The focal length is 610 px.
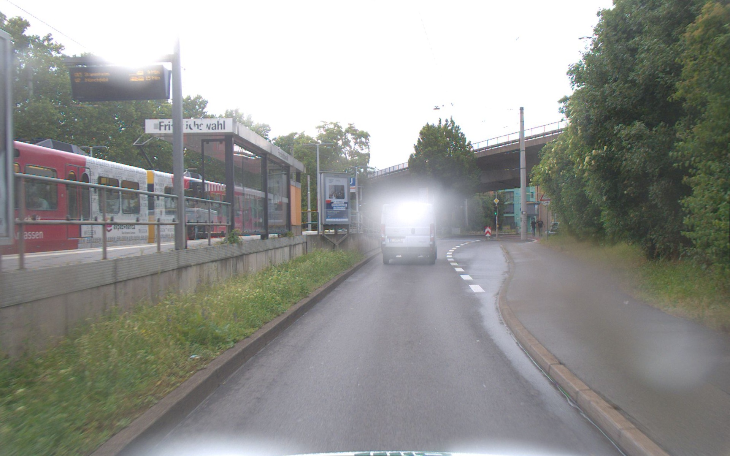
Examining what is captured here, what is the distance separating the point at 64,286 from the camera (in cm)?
636

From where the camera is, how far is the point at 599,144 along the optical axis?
53.8 ft

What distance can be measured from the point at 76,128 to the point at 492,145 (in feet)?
142

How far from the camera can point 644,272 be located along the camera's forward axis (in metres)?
12.5

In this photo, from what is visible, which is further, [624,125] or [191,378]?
[624,125]

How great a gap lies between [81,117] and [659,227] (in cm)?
4587

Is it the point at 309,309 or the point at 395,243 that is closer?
the point at 309,309

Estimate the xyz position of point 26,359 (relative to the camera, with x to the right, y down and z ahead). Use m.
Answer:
(-3.09, 1.15, 5.50)

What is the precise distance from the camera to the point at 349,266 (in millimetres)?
19100

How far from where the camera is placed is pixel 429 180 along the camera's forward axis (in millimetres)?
68945

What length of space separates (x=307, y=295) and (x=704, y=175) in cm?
701

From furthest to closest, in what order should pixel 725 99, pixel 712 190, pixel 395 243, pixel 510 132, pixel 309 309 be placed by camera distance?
pixel 510 132 → pixel 395 243 → pixel 309 309 → pixel 712 190 → pixel 725 99

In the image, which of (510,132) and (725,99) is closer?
(725,99)

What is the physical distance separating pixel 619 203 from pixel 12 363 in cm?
1405

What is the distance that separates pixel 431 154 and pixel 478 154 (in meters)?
10.5

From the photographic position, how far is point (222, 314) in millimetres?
7992

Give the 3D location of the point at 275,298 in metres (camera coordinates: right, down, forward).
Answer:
(-1.52, 1.11, 9.72)

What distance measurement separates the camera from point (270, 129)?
72.4 metres

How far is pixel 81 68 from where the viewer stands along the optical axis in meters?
10.5

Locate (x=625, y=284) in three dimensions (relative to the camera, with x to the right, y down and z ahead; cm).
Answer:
(519, 117, 1251)

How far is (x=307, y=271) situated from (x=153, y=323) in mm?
7923

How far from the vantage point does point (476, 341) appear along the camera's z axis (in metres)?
8.03

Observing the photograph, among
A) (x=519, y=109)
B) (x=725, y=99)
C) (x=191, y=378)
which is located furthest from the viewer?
(x=519, y=109)
